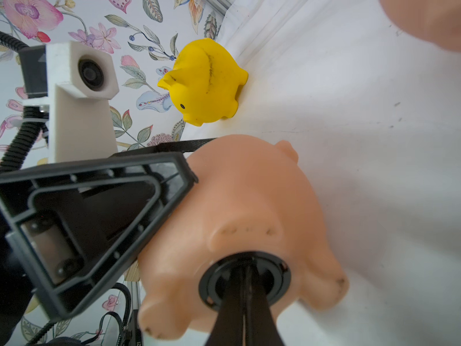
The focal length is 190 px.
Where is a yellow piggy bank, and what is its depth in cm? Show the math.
Location: (203, 82)
Edges: (178, 109), (233, 58)
Apparent size = sqrt((233 - 178)^2 + (109 - 58)^2) = 75 px
Real size ≈ 10.3 cm
Depth = focal length * real size / apparent size = 190 * 10.3 / 75 = 26.1 cm
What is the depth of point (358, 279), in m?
0.107
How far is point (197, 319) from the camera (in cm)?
9.3
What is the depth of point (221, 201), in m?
0.078
